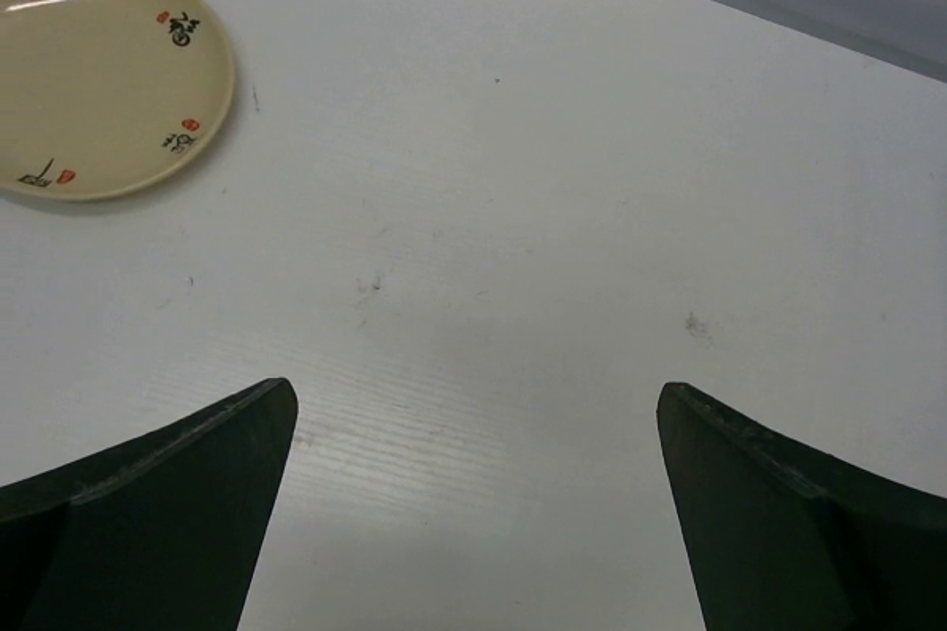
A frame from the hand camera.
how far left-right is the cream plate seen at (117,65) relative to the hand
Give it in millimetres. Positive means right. -209
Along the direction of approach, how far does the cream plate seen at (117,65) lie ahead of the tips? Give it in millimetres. 244
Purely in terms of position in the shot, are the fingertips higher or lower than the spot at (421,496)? higher
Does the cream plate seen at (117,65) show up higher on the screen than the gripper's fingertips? yes
